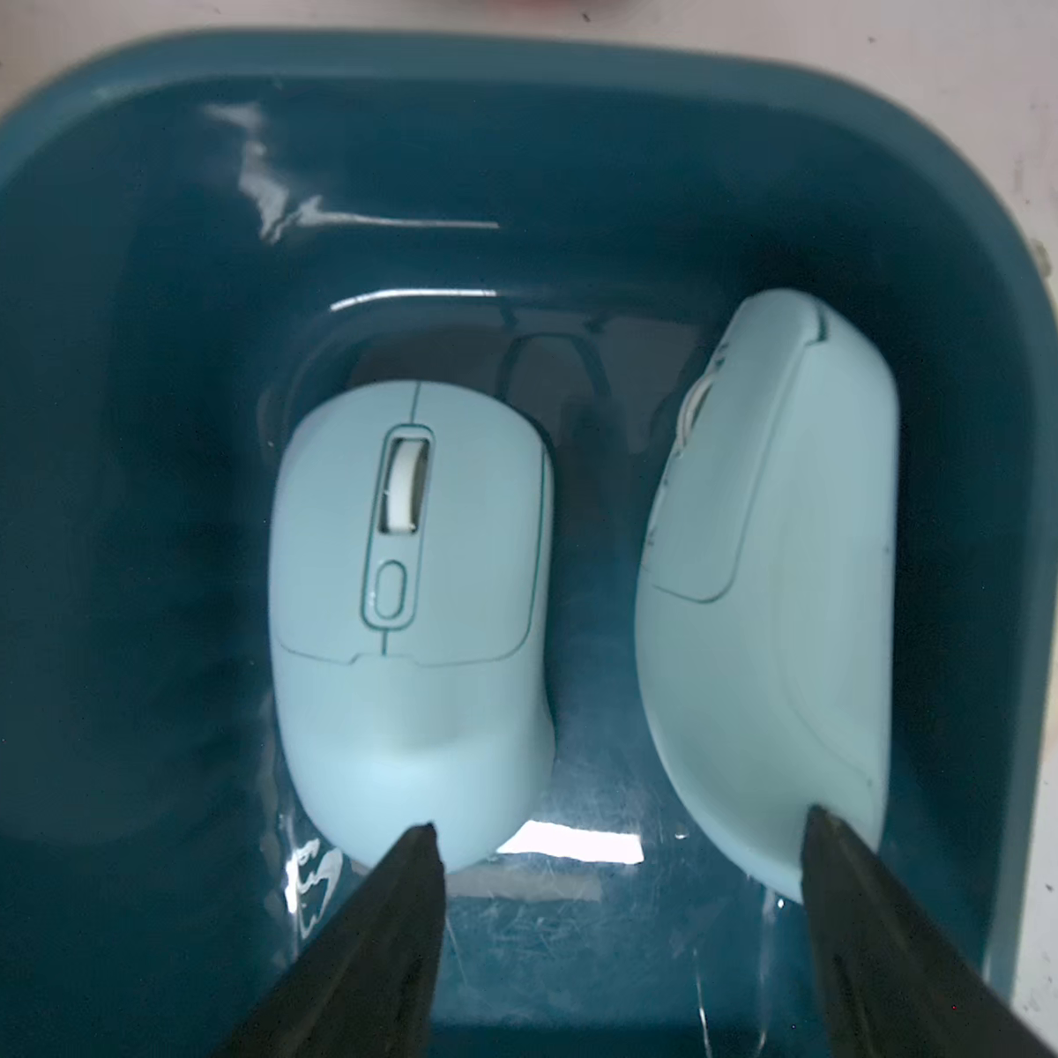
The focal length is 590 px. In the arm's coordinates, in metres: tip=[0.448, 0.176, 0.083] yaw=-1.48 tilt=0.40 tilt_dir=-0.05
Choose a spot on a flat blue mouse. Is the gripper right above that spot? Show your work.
Flat blue mouse: pixel (412, 622)
Spot straight below the gripper: (608, 718)
Error right in the image ≈ -0.038 m
Error up in the image ≈ 0.032 m
Image right, in the arm's axes = (cos(yaw), sin(yaw)) = (cos(-1.48), sin(-1.48)) = (0.091, -0.996)
Image up, in the arm's axes = (-sin(yaw), cos(yaw)) = (0.996, 0.091)
Move = error right × image right + error up × image up = -0.038 × (0.091, -0.996) + 0.032 × (0.996, 0.091) = (0.028, 0.041) m
New position = tip + move = (0.448, 0.176) + (0.028, 0.041) = (0.476, 0.217) m
Distance to move = √(0.028² + 0.041²) = 0.050 m
Lined up (within 0.02 m)? 0.050 ≥ 0.02, so no
